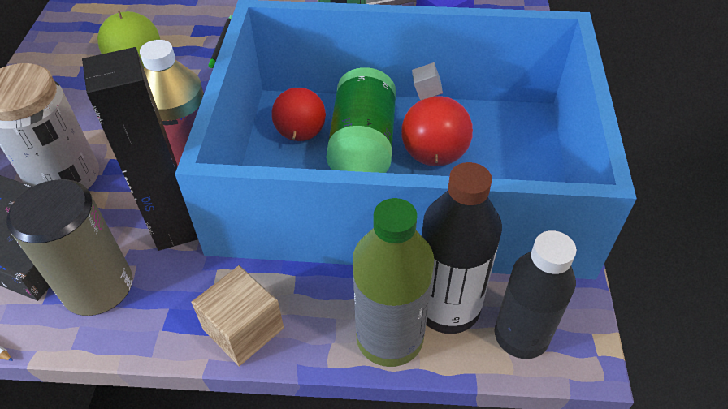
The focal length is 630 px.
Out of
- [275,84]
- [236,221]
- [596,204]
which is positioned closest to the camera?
[596,204]

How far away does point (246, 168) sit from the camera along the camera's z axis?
0.54 m

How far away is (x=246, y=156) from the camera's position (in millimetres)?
708

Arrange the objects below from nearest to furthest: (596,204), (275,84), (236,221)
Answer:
(596,204), (236,221), (275,84)

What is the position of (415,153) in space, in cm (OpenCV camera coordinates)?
(5.4, -5.3, 66.3)

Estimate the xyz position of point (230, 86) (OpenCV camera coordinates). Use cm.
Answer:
(-13.4, -11.8, 63.5)

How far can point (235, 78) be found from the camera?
2.136 ft

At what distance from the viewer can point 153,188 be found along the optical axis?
1.856 ft

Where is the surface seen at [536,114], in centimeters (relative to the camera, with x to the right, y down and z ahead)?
(20.3, -10.6, 74.5)

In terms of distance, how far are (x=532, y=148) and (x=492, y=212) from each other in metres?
0.26

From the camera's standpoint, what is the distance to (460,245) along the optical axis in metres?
0.47

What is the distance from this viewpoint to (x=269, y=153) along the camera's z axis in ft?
2.33

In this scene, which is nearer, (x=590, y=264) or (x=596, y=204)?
(x=596, y=204)

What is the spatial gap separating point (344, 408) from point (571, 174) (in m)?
0.87

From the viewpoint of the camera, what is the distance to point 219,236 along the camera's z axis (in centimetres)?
59.8

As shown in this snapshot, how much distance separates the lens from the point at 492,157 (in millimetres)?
703

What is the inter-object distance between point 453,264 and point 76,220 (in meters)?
0.30

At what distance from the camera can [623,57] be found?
6.860 feet

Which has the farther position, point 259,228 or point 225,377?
point 259,228

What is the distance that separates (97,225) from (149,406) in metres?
0.96

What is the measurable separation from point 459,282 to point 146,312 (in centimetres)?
29.1

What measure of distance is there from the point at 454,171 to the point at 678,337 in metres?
1.23

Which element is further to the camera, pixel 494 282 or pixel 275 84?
pixel 275 84
